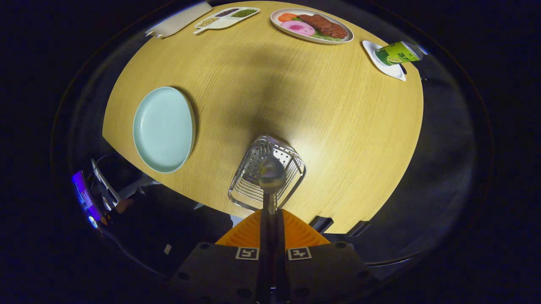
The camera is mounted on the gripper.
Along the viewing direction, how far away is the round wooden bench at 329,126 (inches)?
9.5 inches
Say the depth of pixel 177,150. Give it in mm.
254 millimeters
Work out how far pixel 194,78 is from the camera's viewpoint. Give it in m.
0.210 meters
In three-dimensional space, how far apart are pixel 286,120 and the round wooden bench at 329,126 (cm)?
8.3 centimeters
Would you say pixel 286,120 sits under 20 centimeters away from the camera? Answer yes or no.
no
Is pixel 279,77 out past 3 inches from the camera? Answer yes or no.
yes
